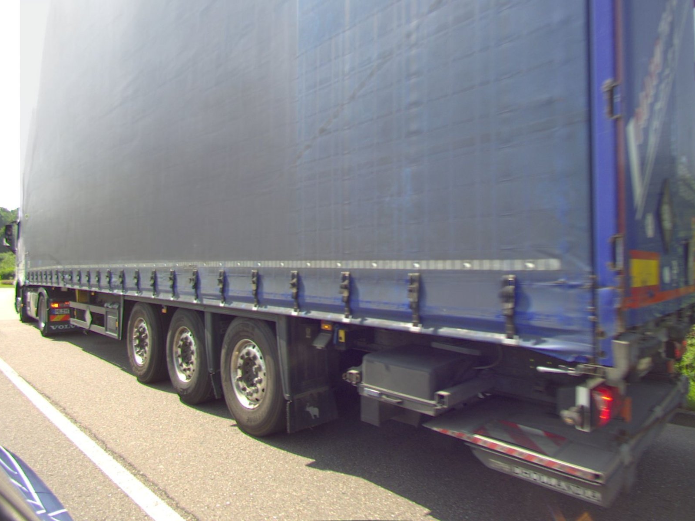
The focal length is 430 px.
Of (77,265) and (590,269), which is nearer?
(590,269)

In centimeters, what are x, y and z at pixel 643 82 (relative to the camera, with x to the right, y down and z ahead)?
(115, -67, 163)

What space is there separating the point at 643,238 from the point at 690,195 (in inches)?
8.1

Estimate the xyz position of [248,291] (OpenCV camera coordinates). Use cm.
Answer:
(-83, 26, 368)

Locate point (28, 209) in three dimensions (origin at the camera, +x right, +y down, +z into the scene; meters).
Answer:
(-8.38, -1.29, 11.80)

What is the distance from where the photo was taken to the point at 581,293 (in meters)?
1.79

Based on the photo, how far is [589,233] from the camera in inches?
69.8

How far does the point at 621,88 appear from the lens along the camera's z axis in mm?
1684

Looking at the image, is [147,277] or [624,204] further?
[147,277]

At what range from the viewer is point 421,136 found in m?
2.41

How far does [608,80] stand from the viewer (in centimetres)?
172

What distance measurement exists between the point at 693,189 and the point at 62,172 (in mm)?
9901

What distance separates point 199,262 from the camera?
4.36 m

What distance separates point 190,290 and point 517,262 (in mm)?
3428

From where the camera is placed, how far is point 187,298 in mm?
4476

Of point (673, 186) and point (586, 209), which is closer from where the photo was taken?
point (673, 186)

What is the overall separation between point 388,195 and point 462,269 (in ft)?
2.20

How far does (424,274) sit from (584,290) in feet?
2.69

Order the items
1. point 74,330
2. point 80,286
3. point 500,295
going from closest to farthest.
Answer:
point 500,295 < point 80,286 < point 74,330

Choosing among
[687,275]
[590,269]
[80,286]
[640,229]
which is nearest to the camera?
[687,275]

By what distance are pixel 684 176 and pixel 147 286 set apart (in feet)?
17.2

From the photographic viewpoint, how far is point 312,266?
3051mm

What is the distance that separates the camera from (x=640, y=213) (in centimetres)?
165
